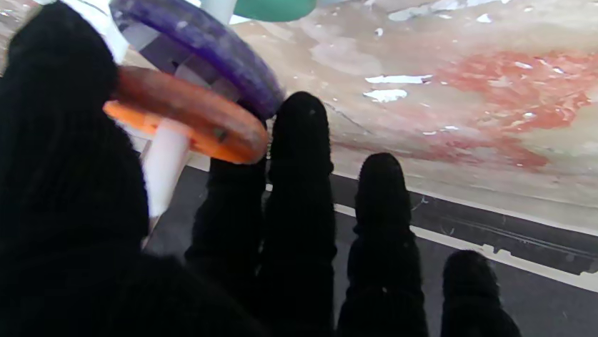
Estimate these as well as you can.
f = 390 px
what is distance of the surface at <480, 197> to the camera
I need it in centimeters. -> 47.0
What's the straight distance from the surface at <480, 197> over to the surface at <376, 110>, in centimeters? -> 24.8
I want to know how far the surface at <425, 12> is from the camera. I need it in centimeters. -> 15.8
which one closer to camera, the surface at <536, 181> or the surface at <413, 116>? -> surface at <413, 116>
